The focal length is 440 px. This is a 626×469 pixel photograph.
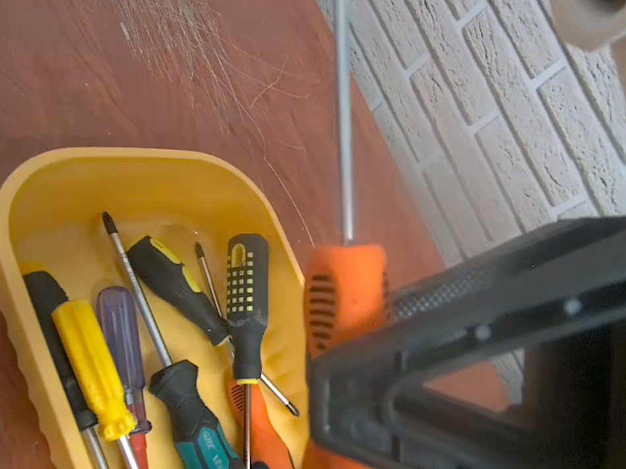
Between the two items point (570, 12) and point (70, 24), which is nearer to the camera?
point (570, 12)

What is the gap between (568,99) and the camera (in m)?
0.511

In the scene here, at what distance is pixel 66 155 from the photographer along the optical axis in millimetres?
243

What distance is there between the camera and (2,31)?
0.330 metres

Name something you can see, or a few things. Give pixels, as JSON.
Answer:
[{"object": "handle", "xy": [345, 307]}]

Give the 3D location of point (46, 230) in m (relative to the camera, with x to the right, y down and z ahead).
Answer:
(-0.154, -0.001, 0.279)

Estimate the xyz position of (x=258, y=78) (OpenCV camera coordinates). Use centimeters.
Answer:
(-5.6, -15.6, 50.0)

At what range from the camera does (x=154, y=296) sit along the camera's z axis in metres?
0.303

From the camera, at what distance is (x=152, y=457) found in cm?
25.6

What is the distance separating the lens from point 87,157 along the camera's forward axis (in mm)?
250

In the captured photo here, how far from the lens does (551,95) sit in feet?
1.717

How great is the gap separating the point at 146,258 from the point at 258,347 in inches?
3.51

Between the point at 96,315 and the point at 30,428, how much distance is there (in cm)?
6.3

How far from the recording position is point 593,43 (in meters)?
0.074

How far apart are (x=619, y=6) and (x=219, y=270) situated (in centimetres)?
30.5

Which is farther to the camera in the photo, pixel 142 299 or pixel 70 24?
pixel 70 24

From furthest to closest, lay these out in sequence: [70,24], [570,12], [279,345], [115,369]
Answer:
[70,24], [279,345], [115,369], [570,12]

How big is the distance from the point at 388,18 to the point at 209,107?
35.6cm
